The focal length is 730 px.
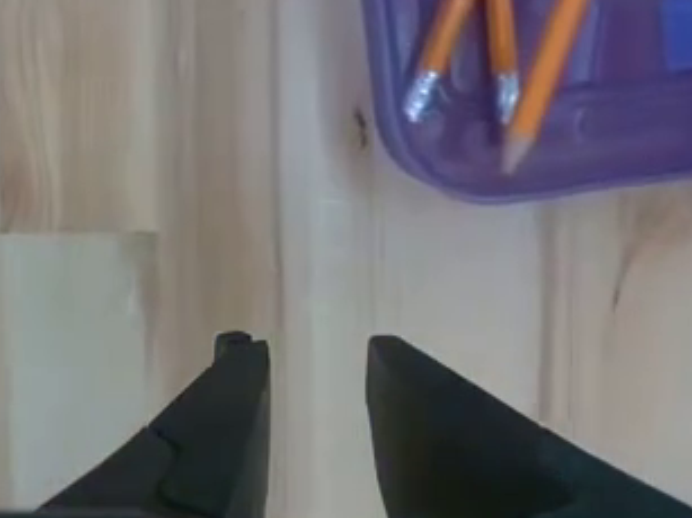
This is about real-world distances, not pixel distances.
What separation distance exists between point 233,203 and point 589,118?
0.348 feet

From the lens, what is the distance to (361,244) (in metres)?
0.21

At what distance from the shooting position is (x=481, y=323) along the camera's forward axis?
0.23 meters

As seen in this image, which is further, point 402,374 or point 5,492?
point 5,492

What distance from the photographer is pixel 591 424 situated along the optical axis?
236mm

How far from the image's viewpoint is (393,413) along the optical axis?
93mm

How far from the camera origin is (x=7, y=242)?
0.19 m

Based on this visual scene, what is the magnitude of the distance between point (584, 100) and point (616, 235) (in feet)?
0.14

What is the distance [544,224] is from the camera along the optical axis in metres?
0.23

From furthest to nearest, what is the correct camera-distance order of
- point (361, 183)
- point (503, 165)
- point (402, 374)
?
1. point (361, 183)
2. point (503, 165)
3. point (402, 374)

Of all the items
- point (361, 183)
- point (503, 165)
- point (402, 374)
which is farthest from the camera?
point (361, 183)

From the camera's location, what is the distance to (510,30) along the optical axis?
20.8 centimetres

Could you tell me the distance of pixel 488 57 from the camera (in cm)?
21.3

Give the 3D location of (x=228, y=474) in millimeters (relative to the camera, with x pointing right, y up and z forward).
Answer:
(-10, -19, 64)

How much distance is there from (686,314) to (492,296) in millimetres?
62

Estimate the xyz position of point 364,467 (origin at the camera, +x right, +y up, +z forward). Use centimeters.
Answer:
(0.5, -6.2, 22.2)

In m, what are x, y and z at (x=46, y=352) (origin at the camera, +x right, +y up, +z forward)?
(-0.085, -0.027, 0.199)

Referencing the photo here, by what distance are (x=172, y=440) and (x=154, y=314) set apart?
0.14 m

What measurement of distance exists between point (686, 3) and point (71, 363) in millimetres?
206

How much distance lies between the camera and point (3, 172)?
19.1cm

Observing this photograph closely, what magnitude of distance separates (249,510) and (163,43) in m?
0.15

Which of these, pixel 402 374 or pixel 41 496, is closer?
pixel 402 374
